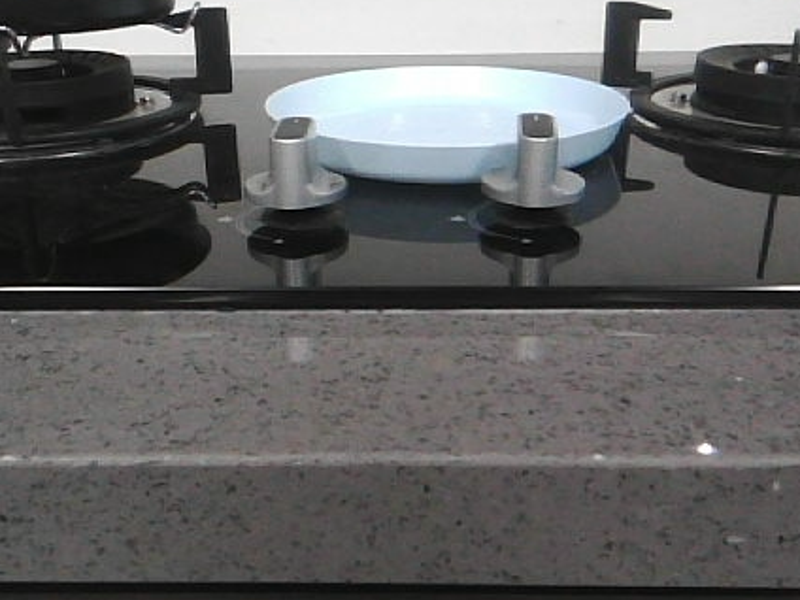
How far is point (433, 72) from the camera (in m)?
0.559
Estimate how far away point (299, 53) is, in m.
0.791
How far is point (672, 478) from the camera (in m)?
0.234
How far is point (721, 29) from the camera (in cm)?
77.7
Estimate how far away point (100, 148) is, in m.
0.470
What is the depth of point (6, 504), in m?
0.241
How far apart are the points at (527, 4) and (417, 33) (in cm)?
9.3
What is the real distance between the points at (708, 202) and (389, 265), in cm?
29.2
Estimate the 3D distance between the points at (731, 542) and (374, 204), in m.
0.224
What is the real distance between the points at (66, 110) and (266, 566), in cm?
32.7
